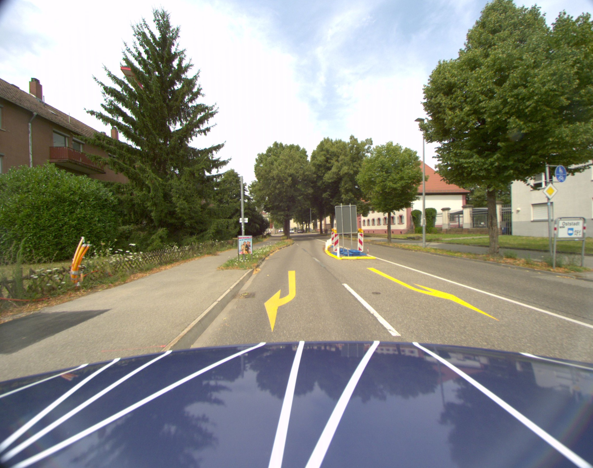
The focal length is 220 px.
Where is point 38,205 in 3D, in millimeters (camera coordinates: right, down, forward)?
(-11769, -1299, 10411)

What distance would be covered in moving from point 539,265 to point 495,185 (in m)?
3.58

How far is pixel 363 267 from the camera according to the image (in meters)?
9.39

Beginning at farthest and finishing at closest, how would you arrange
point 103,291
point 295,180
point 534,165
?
point 295,180, point 534,165, point 103,291

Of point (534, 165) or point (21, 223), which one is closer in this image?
point (534, 165)

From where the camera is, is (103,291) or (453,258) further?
(453,258)

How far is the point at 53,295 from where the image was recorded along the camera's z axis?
5.26 metres

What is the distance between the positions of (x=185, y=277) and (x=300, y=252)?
8505 mm

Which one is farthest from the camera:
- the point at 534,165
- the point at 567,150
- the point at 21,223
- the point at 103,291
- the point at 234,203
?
the point at 234,203

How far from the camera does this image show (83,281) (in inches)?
235

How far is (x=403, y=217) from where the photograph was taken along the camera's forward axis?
129 ft

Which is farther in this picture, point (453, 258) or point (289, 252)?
point (289, 252)

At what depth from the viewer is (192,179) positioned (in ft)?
53.6

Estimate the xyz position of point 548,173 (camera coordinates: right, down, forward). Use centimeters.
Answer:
(903, -216, 763)

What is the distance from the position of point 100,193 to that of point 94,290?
938cm

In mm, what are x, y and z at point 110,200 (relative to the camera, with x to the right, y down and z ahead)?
(-10631, -1900, 12902)

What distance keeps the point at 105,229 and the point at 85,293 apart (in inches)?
331

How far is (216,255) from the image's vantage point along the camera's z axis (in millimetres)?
13316

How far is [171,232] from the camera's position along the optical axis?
1463 cm

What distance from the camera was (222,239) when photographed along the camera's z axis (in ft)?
59.5

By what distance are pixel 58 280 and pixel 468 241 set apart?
23550 millimetres

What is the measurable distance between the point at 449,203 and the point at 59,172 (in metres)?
47.2

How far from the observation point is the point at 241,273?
8.29 metres
